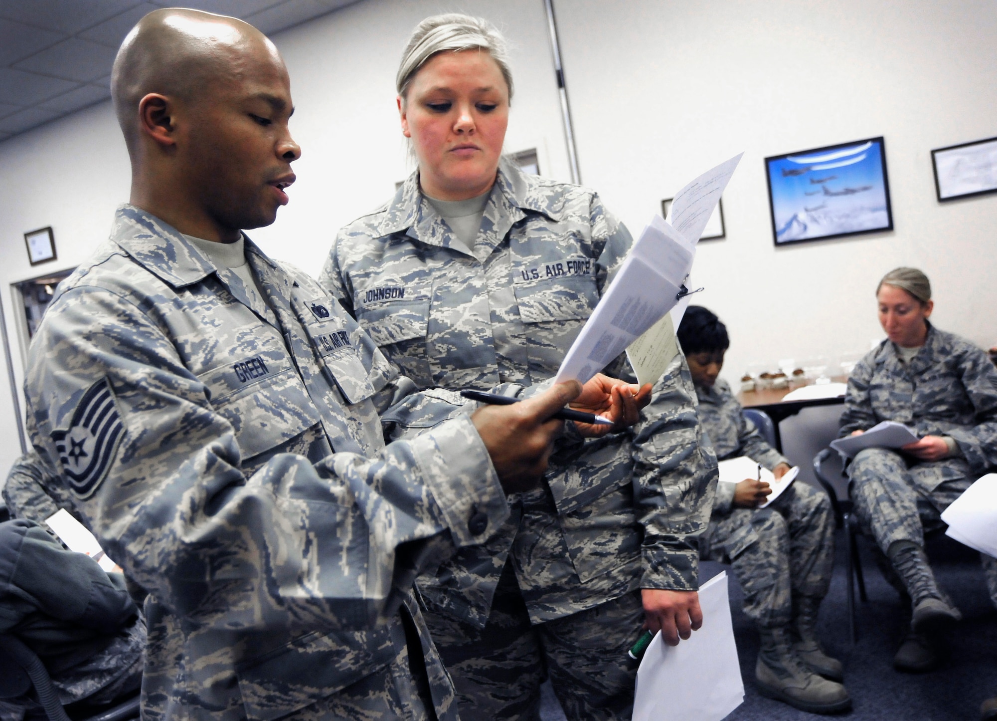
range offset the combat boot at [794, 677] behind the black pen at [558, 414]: 122 centimeters
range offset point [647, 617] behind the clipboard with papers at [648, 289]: 29 centimeters
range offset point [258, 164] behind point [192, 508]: 17 centimeters
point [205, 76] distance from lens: 99 centimeters
